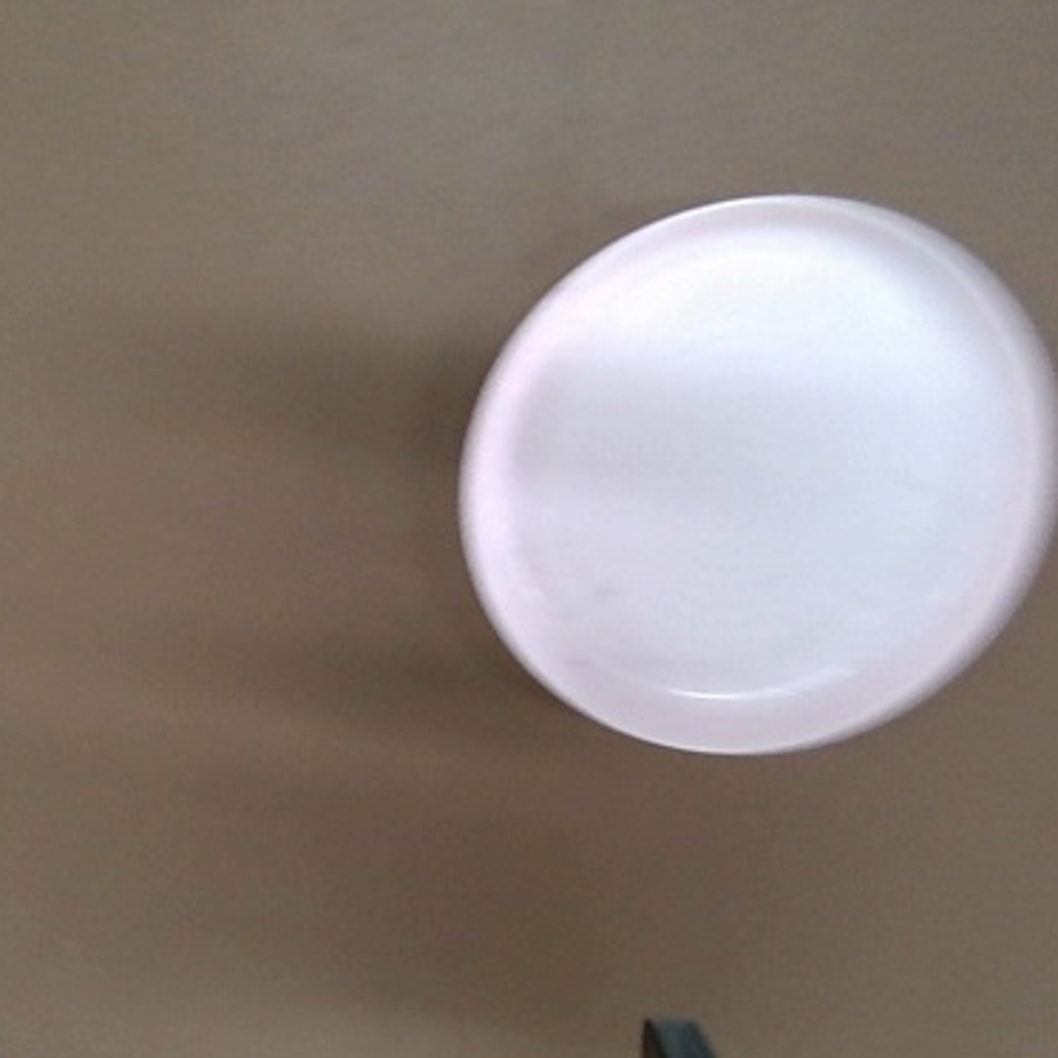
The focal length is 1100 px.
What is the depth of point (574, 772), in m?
0.423
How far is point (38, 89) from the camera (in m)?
0.354
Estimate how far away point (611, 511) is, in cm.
38.5
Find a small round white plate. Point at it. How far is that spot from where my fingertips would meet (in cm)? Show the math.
Where the fingertips would meet: pixel (329, 1046), depth ≈ 16.4 cm
Small round white plate: pixel (764, 455), depth ≈ 37.3 cm
Forward = object depth - fingertip depth = 37.3 - 16.4 = 20.9 cm
Right of the fingertips ≈ 13.4 cm
Down from the fingertips ≈ -12.5 cm
Straight-line distance = √(forward² + right² + down²) = √(20.9² + 13.4² + (-12.5)²) = 27.8 cm
